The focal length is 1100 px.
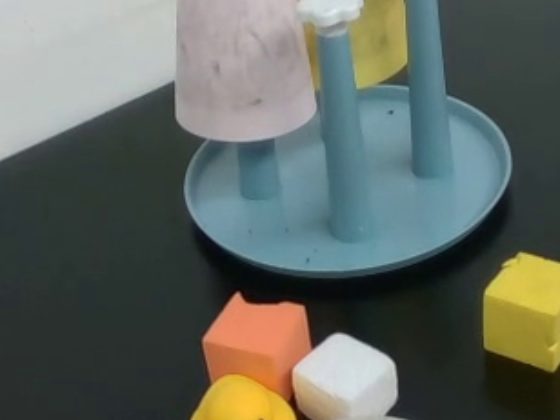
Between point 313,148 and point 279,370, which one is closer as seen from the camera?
point 279,370

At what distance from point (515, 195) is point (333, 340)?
0.611 feet

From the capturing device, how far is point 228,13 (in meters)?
0.562

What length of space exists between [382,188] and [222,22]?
0.147 metres

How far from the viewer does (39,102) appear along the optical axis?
74.8 centimetres

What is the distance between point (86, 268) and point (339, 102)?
0.172m

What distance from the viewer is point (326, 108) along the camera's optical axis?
0.579 m

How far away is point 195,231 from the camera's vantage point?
64.1 centimetres

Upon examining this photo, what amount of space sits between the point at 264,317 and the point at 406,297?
9.3cm

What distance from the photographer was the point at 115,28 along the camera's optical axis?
30.11 inches

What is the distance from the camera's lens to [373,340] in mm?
542

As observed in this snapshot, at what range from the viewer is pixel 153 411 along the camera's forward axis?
20.41 inches

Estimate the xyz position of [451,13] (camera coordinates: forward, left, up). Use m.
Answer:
(0.845, -0.131, 0.149)

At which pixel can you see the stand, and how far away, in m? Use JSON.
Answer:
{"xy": [455, 188], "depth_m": 0.641}

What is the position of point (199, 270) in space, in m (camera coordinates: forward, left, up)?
(0.610, 0.045, -0.033)

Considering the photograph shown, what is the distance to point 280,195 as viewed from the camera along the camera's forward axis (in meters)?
0.655

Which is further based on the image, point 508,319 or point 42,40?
point 42,40
